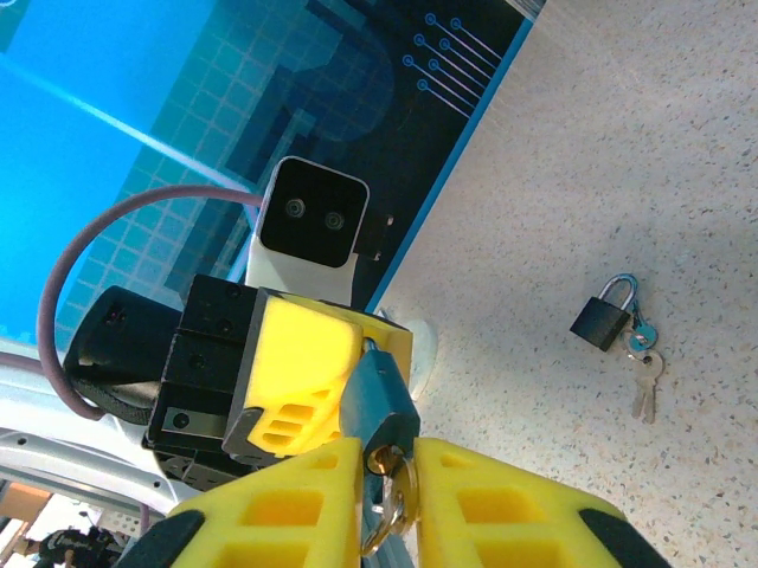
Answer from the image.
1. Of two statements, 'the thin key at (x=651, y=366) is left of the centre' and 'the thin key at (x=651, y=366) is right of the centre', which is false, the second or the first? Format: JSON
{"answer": "the first"}
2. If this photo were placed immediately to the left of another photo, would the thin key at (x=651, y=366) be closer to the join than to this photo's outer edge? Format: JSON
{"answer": "yes"}
